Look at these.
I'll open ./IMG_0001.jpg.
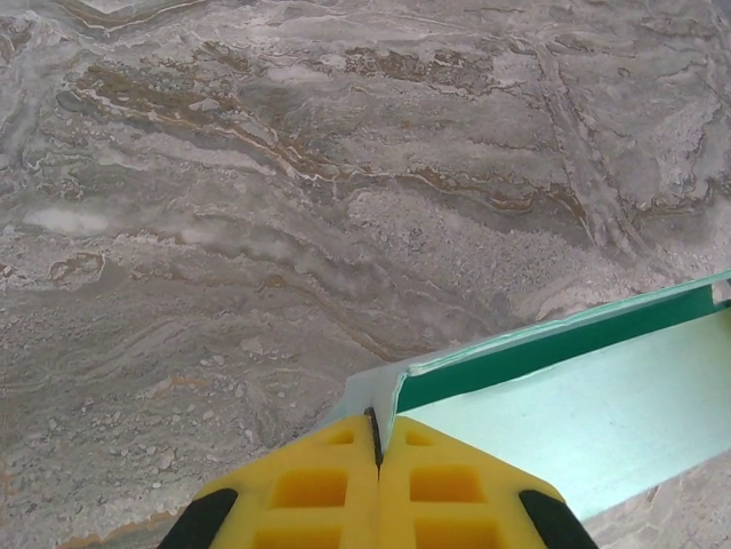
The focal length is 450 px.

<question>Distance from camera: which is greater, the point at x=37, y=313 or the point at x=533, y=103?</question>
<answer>point at x=533, y=103</answer>
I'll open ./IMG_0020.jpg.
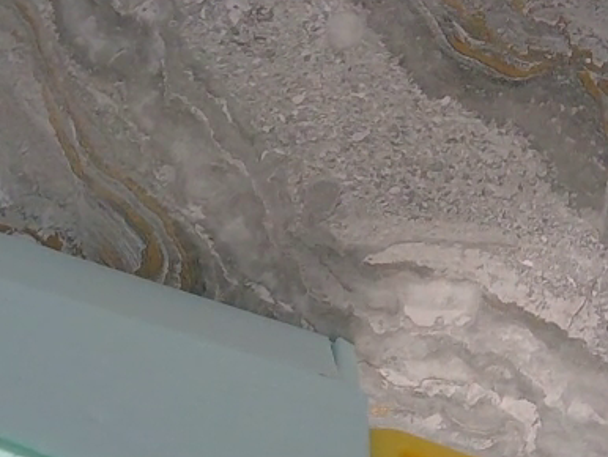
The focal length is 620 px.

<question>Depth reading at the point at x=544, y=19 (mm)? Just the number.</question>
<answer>194</answer>
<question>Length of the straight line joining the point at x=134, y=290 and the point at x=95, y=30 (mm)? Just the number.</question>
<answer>85</answer>
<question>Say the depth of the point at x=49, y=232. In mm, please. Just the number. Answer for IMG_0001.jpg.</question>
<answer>202</answer>
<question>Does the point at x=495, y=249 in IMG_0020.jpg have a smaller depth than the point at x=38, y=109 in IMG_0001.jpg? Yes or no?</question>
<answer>Yes</answer>
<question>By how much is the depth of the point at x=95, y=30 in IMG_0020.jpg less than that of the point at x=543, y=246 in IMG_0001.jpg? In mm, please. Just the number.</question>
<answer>81</answer>
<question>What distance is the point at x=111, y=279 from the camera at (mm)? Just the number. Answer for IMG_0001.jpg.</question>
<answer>201</answer>
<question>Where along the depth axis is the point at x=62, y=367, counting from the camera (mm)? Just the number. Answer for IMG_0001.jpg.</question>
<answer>182</answer>
